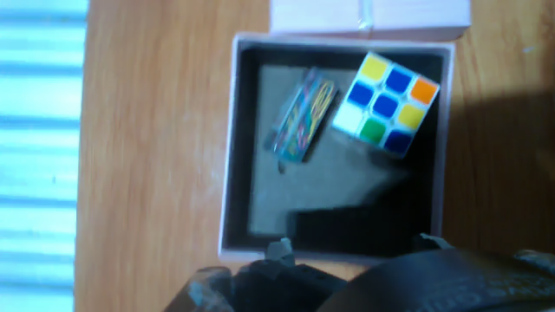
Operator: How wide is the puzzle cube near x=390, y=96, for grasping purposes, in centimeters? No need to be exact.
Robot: It's about 5 centimeters across.
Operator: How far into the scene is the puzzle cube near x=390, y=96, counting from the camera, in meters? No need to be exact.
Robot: It's about 0.27 meters away.
